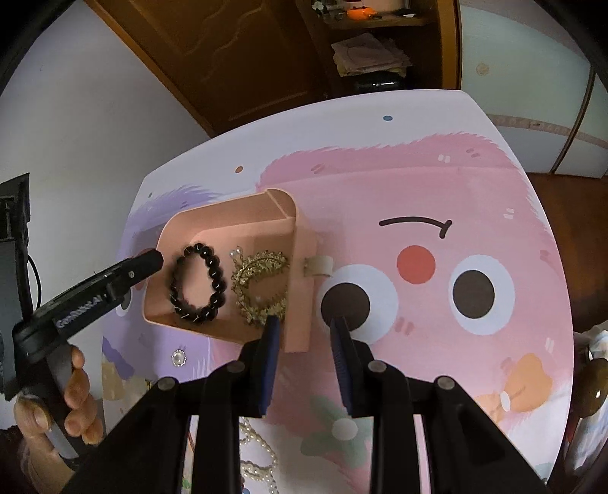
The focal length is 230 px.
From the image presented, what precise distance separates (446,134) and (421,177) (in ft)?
0.282

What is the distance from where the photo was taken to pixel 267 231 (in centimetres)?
23.7

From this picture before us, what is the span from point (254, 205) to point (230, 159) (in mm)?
152

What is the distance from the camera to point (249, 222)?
247mm

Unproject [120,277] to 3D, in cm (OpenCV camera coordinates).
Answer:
(-12.3, 1.1, 11.9)

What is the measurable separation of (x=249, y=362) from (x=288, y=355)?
112 millimetres

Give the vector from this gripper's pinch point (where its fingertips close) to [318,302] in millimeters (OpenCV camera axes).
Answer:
(10, -2, 67)

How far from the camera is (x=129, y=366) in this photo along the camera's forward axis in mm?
247

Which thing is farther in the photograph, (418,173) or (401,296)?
(418,173)

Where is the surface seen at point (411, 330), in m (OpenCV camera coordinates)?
(0.083, 0.053, 0.163)

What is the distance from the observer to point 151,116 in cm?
84.6

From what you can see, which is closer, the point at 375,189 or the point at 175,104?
the point at 375,189

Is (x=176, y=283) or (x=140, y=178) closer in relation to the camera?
(x=176, y=283)

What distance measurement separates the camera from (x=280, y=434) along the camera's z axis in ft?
0.529

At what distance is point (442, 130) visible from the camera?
0.215 metres

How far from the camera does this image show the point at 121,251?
1.155ft

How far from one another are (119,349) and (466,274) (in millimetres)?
466

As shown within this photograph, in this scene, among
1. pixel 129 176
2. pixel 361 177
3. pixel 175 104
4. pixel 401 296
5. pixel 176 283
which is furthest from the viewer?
pixel 175 104

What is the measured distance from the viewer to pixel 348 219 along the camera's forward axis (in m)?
0.215

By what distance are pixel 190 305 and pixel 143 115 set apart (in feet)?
3.918

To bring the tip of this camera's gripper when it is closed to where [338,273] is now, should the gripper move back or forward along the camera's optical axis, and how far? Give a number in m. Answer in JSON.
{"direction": "forward", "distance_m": 0.070}

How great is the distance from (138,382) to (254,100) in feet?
4.784

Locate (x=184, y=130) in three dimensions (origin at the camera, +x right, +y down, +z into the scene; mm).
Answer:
(-726, -795, 1104)

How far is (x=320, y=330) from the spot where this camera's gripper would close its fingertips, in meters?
0.062

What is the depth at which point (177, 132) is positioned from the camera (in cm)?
105.4

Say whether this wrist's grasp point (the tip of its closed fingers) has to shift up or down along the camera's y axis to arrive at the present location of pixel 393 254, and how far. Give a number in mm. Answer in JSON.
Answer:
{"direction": "up", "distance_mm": 42}

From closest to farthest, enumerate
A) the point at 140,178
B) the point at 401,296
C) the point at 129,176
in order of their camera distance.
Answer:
the point at 401,296, the point at 129,176, the point at 140,178
